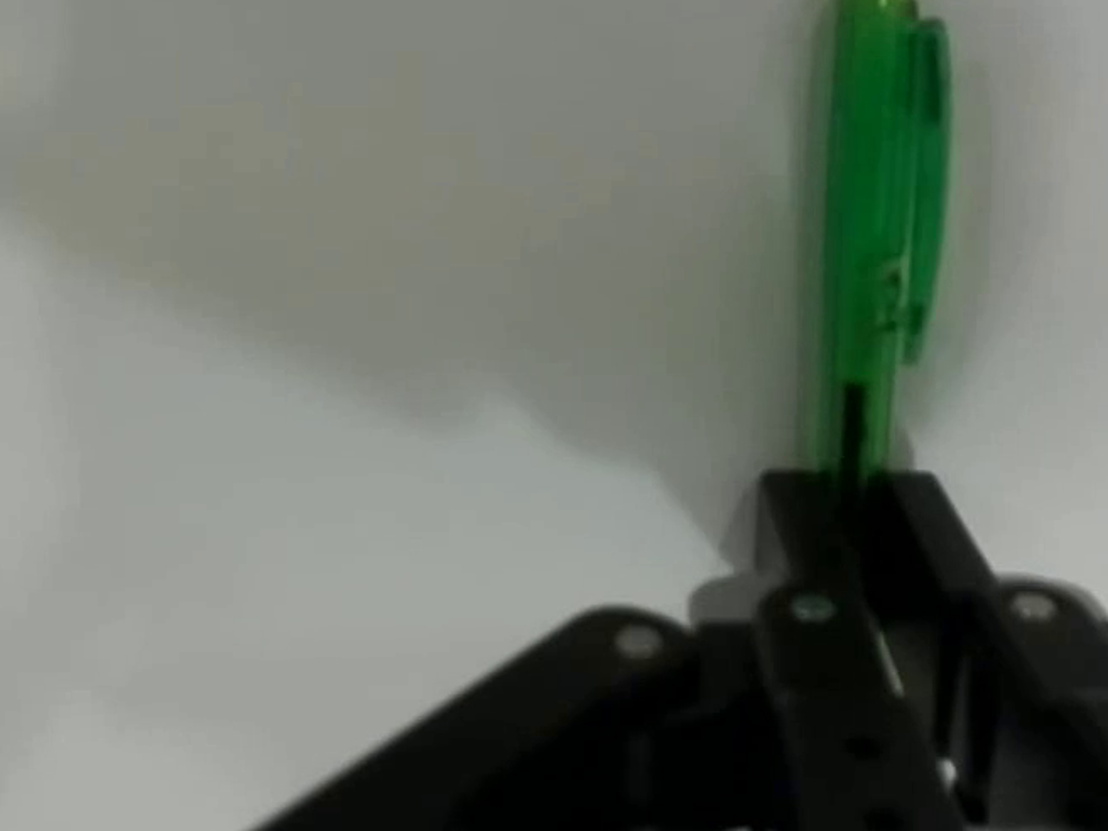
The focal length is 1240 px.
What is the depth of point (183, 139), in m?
0.16
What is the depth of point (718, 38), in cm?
15.6
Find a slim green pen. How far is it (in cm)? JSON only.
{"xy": [874, 178], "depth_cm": 15.1}
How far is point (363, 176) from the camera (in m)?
0.16
